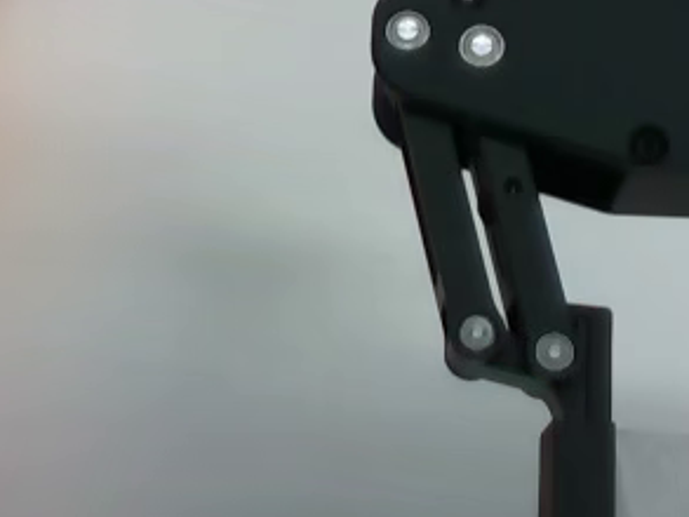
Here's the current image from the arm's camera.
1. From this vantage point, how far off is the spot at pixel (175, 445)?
Approximately 0.381 m.
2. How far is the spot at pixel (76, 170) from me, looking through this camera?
I'd estimate 0.427 m.
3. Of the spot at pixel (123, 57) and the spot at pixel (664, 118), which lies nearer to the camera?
The spot at pixel (664, 118), I think.
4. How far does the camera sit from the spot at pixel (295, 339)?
0.405 m.
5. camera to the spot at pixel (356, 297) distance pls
It's about 0.416 m away.
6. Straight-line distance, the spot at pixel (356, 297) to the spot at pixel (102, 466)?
The distance is about 0.090 m.
